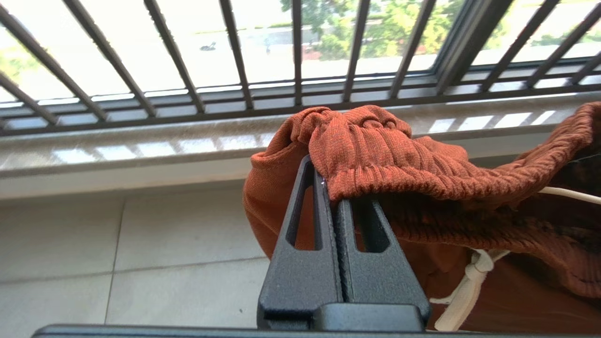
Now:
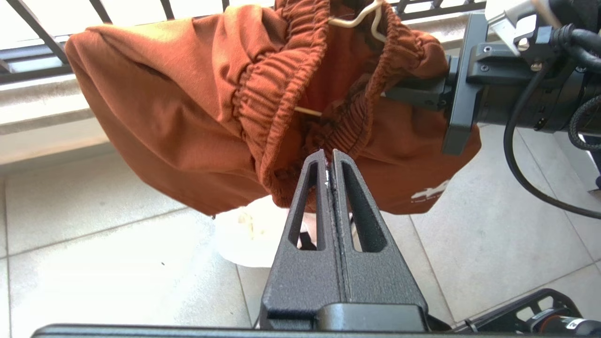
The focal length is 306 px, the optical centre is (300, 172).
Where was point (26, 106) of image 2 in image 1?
[160, 145]
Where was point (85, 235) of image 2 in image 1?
[176, 266]
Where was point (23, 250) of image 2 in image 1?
[126, 269]
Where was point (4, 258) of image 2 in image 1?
[110, 274]
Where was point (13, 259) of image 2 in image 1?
[116, 276]
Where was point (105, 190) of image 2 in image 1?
[201, 225]
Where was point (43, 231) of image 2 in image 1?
[144, 255]
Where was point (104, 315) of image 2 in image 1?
out of view
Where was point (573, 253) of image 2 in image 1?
out of view
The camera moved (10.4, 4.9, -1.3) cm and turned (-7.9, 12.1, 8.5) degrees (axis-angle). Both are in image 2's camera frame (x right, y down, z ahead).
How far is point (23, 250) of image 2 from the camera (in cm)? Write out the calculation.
In image 1: (126, 269)
Lens distortion: small
Corrected for the turn = (126, 269) rotated by (7.9, -12.1, -8.5) degrees = (54, 267)
Shift in x = 54 - 23 = 31 px
Pixels from centre = 54 - 300 = -246 px
Depth = (focal length * move right - pixels from centre * move ahead) / shift = (306 * 10.4 - (-246) * (-1.3)) / 31 = (3182.4 - 319.8) / 31 = 2862.6 / 31 = 92.3 cm
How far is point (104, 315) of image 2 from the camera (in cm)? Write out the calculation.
In image 1: out of view, so can't triangulate
Estimated depth: about 88.3 cm
